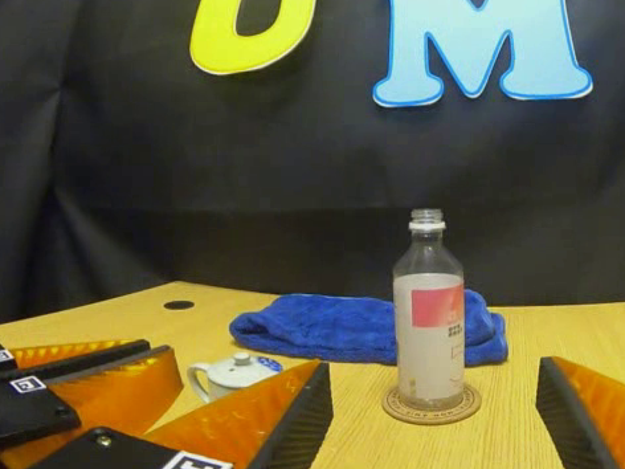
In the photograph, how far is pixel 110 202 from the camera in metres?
0.897

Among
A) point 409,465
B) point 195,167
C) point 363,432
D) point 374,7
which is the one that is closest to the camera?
point 409,465

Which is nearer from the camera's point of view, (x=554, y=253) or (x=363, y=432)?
(x=363, y=432)

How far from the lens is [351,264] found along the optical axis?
0.696 metres

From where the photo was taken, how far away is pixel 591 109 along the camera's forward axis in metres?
0.490

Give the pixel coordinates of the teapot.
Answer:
(232,374)

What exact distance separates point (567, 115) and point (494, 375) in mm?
428

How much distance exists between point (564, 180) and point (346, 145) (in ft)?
1.139

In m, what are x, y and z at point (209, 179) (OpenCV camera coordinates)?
(-0.199, -0.111, 0.787)

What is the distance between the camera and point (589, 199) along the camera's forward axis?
511mm

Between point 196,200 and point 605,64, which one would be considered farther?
point 196,200

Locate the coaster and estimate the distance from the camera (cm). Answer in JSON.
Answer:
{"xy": [431, 408], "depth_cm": 32.3}

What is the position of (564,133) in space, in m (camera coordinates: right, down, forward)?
(0.358, -0.163, 0.514)

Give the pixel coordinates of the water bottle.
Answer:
(429, 312)

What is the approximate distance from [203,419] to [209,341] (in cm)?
47.2

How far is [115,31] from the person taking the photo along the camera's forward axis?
0.850 metres

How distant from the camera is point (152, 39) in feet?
2.627

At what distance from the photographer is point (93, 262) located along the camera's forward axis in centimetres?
95.6

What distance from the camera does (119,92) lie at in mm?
850

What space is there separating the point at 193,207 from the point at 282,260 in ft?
0.716
